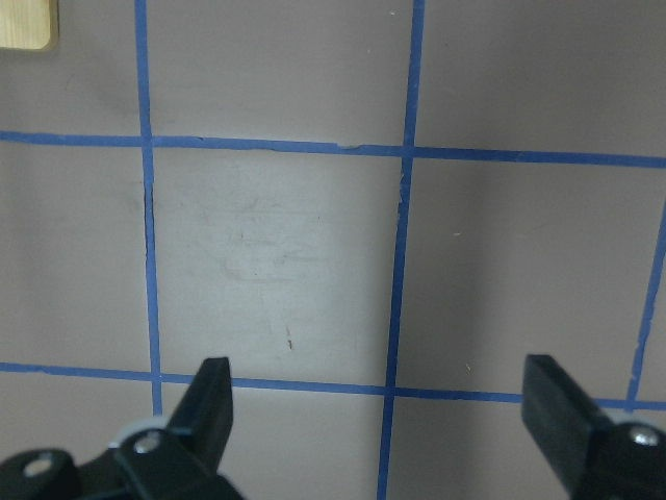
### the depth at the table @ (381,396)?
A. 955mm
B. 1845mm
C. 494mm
C

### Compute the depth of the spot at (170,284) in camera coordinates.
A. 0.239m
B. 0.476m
B

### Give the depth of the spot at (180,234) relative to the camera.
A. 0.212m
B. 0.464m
B

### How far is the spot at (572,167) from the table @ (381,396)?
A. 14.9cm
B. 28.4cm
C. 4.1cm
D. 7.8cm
B

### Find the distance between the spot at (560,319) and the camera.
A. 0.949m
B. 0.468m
B

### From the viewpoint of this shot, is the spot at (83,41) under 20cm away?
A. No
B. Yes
A

